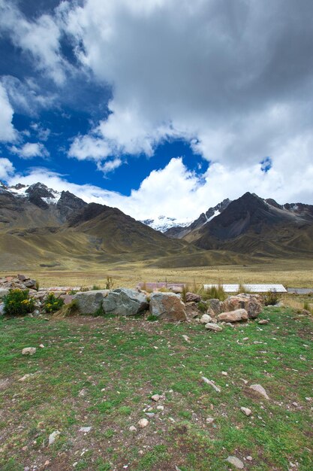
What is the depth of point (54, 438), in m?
4.320
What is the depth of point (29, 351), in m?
7.477
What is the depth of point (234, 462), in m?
3.828
